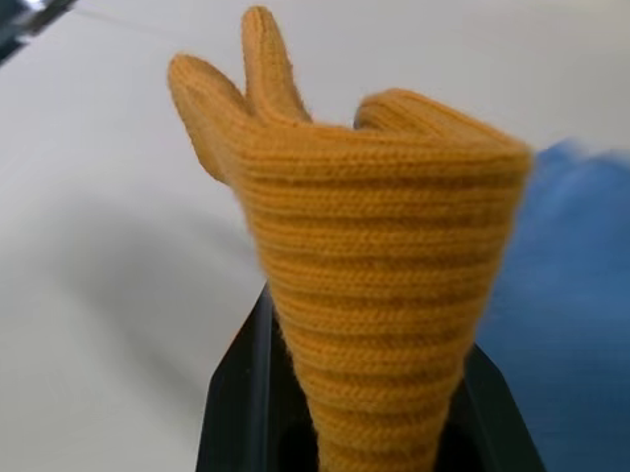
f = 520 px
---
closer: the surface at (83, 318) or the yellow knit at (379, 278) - the yellow knit at (379, 278)
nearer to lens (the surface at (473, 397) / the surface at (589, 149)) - the surface at (473, 397)
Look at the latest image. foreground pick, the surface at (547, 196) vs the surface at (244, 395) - the surface at (244, 395)
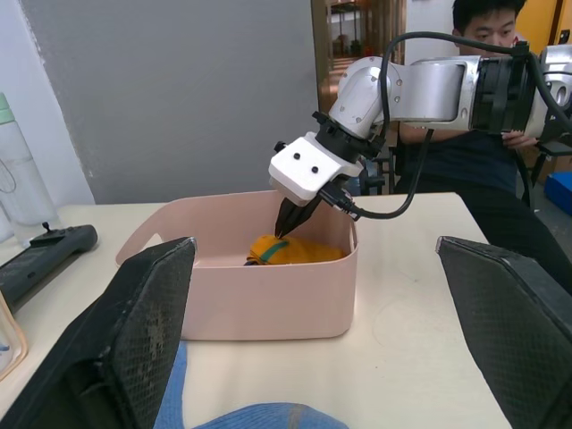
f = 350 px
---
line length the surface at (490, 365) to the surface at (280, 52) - 26.9 inches
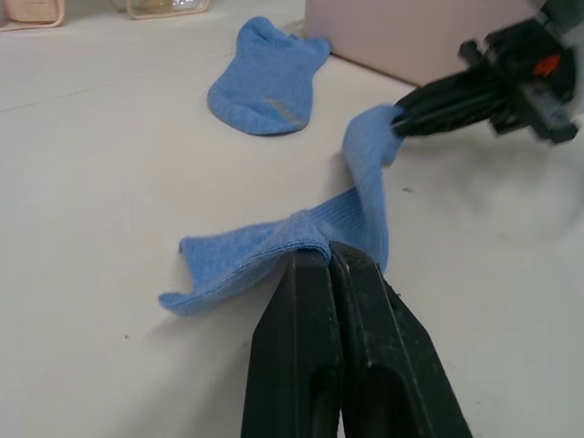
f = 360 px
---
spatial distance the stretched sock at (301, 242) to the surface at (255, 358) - 1.3 inches
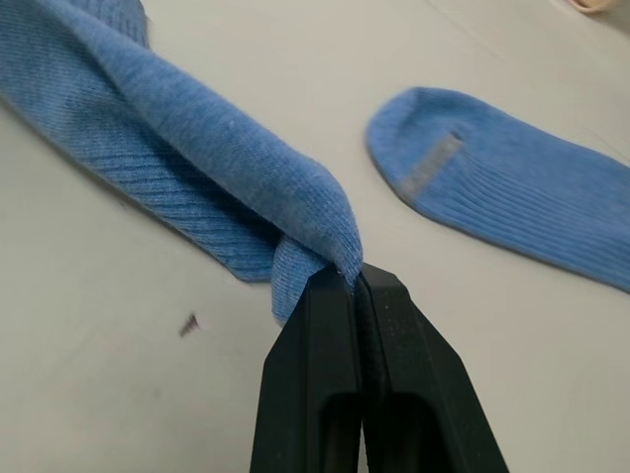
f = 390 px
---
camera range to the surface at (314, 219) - 3.7 inches
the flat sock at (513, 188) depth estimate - 6.3 inches
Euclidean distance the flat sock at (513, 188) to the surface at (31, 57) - 6.9 inches
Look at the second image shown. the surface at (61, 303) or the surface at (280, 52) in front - the surface at (61, 303)
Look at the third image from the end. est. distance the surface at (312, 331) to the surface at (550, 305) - 11.3 inches
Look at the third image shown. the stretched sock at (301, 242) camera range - 3.5 inches
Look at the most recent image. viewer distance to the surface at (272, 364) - 2.6 inches
